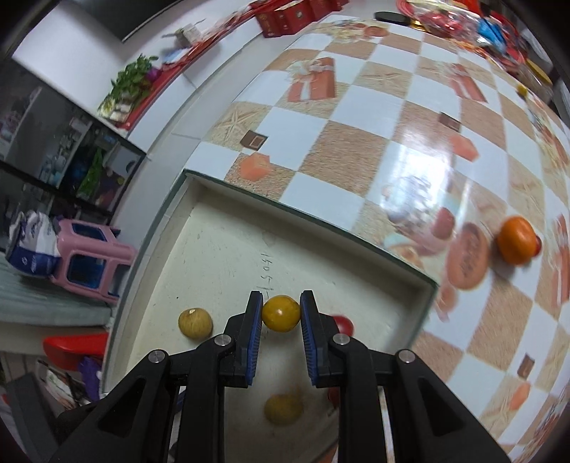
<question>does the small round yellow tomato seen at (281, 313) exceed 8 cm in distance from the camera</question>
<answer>Yes.</answer>
